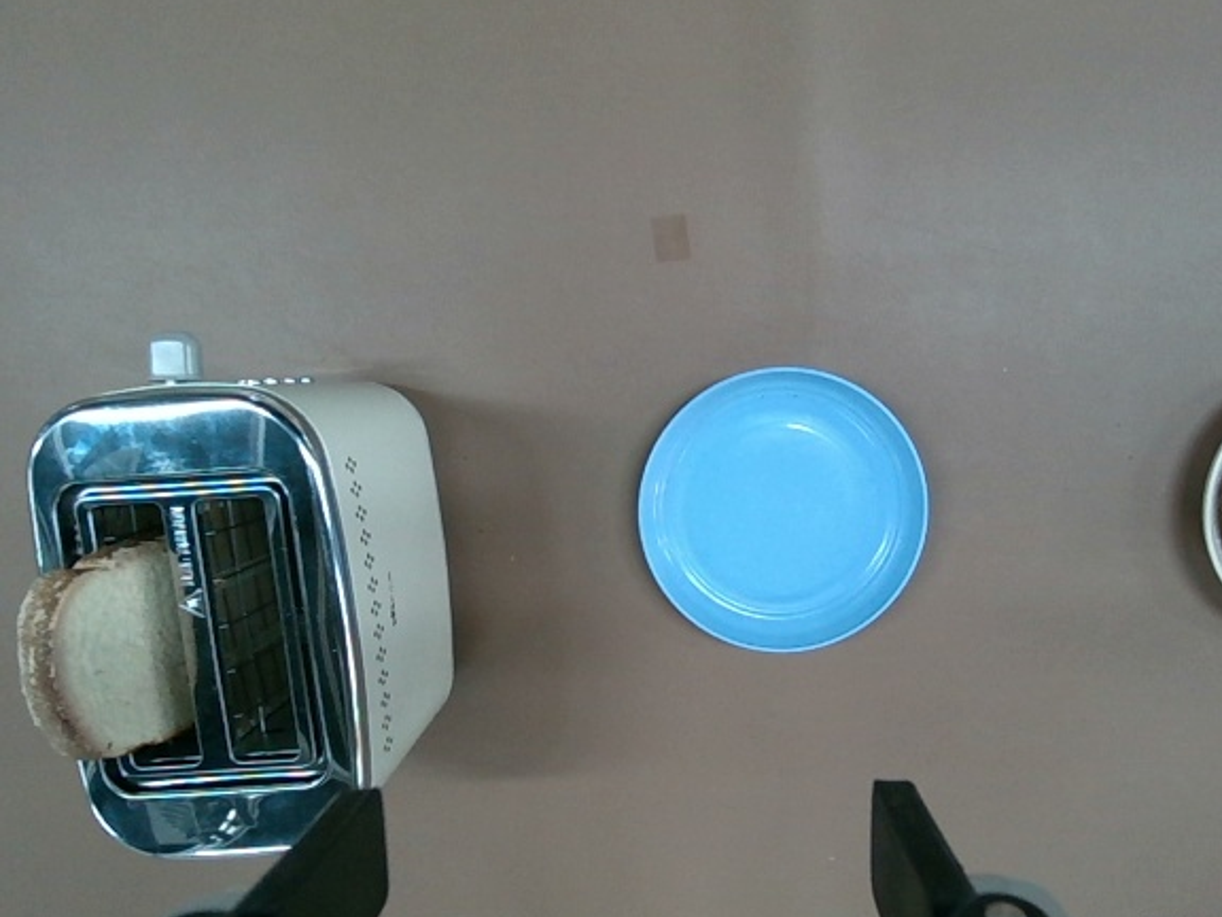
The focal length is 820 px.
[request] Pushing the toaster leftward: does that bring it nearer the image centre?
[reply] no
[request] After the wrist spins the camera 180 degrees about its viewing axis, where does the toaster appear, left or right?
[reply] right
